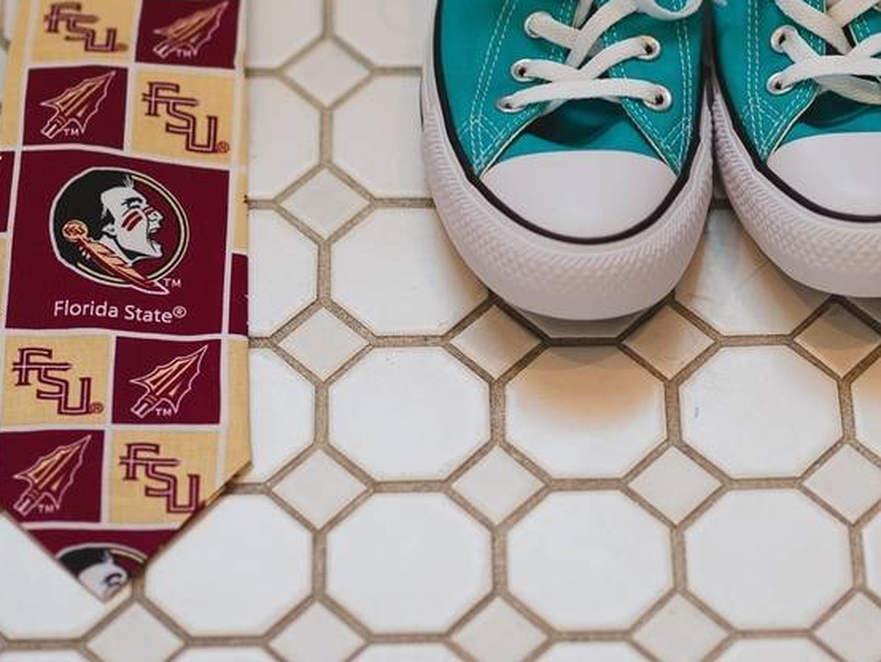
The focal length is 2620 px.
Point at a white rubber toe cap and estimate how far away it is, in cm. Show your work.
Location: (582, 191)
Endpoints: (481, 182), (670, 191)
Apparent size = √((670 − 481)² + (191 − 182)²) = 189 px
Physical size ≈ 6.4 cm
Distance from the camera = focal length × physical size / apparent size = 2620 × 6.4 / 189 = 88.7 cm
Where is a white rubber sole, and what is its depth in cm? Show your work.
Location: (551, 258)
Endpoints: (434, 199), (681, 272)
Apparent size = √((681 − 434)² + (272 − 199)²) = 258 px
Physical size ≈ 8.8 cm
Distance from the camera = focal length × physical size / apparent size = 2620 × 8.8 / 258 = 89.4 cm
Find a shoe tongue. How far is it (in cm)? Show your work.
Location: (581, 131)
Endpoints: (498, 156), (636, 128)
Apparent size = √((636 − 498)² + (156 − 128)²) = 141 px
Physical size ≈ 4.9 cm
Distance from the camera = focal length × physical size / apparent size = 2620 × 4.9 / 141 = 91.0 cm
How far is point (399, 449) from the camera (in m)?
0.916
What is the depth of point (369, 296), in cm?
93.9
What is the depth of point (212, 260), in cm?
93.4
